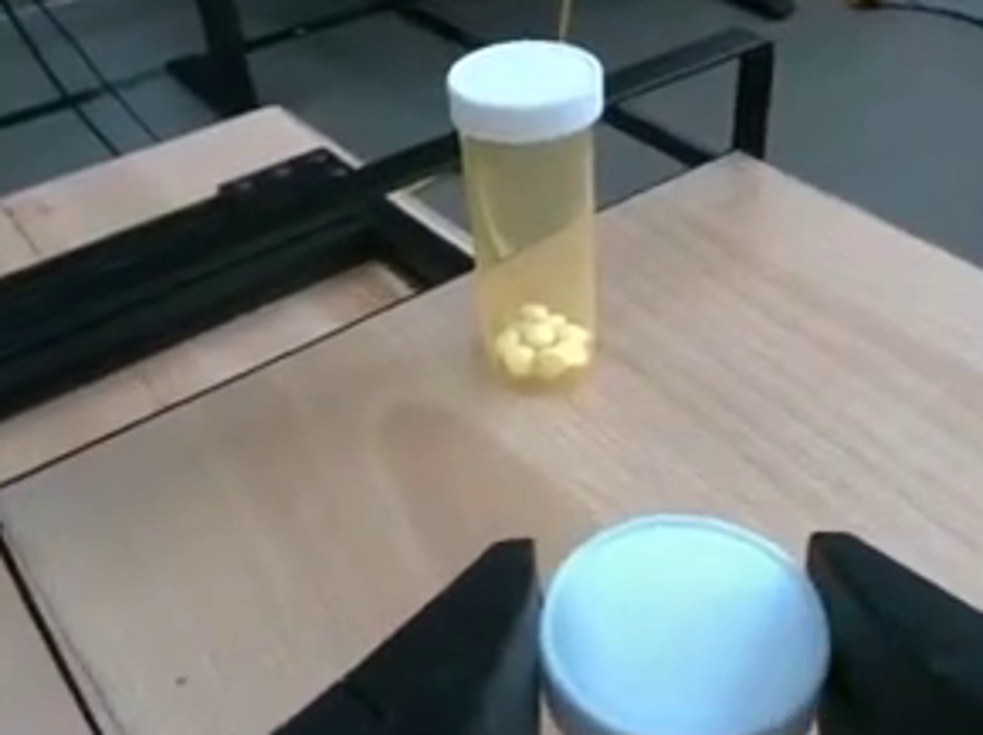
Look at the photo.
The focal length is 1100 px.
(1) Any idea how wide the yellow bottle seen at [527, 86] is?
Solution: Roughly 0.022 m.
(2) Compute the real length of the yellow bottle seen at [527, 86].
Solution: Roughly 0.066 m.
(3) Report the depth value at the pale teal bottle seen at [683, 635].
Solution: Roughly 0.096 m.
